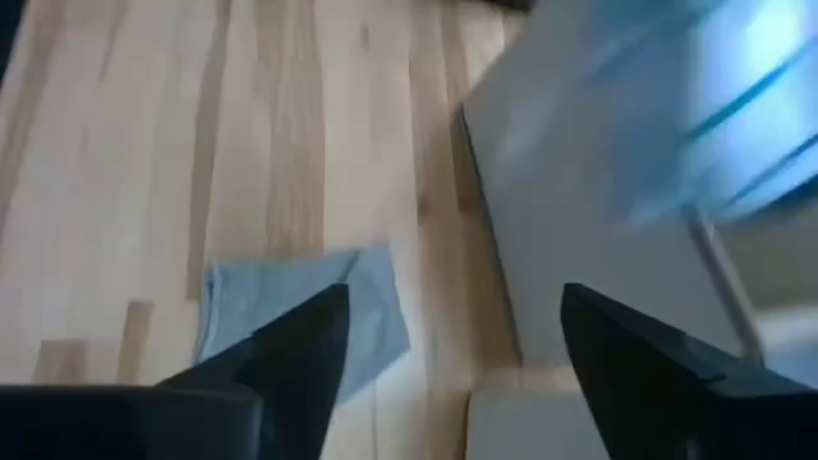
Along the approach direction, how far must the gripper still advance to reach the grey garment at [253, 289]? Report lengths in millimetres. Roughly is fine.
about 176 millimetres
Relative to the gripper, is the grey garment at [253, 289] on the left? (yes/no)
yes
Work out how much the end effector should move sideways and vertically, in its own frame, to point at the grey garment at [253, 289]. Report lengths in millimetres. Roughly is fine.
left: 130 millimetres, down: 92 millimetres
